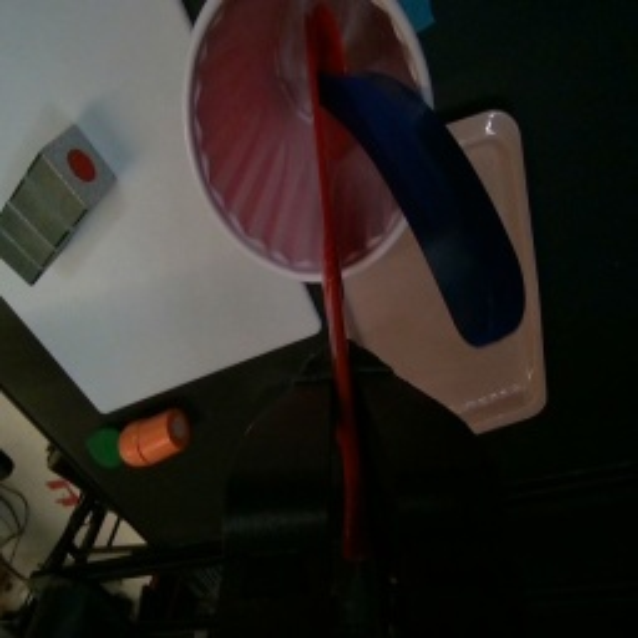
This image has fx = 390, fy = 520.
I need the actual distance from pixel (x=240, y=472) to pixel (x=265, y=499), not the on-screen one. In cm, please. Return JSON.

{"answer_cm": 0.7}

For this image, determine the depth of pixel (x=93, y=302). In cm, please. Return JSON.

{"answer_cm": 36.2}

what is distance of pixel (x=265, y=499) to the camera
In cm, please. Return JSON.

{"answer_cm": 7.2}

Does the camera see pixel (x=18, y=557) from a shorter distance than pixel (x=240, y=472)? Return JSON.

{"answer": false}

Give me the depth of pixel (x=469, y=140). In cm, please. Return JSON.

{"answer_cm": 25.1}

